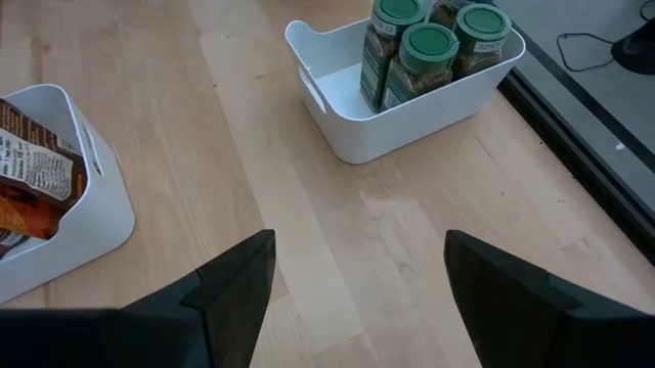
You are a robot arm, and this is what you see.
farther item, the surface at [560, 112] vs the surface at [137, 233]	the surface at [560, 112]
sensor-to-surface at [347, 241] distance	11.7 in
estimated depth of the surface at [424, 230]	11.9 in
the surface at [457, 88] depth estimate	11.2 in
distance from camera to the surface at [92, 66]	15.8 in
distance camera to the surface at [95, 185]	9.6 in
